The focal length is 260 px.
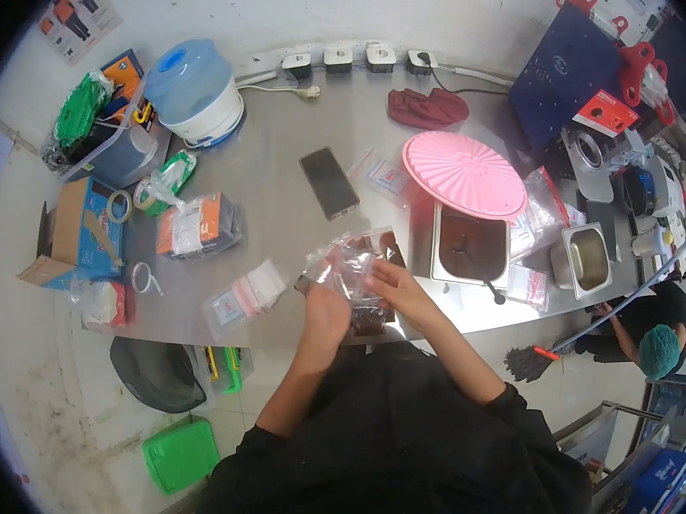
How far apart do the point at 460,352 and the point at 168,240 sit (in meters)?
0.601

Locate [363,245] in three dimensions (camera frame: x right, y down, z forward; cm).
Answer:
(4.1, -2.3, 52.1)

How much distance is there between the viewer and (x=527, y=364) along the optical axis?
1153 millimetres

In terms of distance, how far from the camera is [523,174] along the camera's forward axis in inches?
26.71

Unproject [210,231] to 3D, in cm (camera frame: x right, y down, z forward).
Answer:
(-27.5, -5.3, 49.6)

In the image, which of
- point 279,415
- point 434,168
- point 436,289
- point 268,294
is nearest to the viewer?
point 279,415

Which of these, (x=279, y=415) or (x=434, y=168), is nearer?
(x=279, y=415)

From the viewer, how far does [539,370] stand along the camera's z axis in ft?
3.752

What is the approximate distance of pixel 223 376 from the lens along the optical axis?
1008mm

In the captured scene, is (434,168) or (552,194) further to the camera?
(552,194)

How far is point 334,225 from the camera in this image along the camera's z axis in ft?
3.341

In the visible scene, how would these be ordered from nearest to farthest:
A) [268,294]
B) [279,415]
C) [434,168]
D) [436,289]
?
[279,415] < [434,168] < [268,294] < [436,289]

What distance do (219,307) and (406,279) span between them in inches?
16.27

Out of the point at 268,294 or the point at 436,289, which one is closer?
the point at 268,294

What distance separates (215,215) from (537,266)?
808mm

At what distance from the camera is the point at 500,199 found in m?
0.435

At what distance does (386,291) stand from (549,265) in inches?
19.98

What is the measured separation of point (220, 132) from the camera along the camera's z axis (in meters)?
0.600

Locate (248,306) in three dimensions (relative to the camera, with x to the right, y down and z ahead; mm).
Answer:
(-198, 101, 519)

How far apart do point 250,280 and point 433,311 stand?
370 millimetres

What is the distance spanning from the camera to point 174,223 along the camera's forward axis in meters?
0.498

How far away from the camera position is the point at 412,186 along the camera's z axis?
1.811 ft

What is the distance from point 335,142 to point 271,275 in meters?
0.602
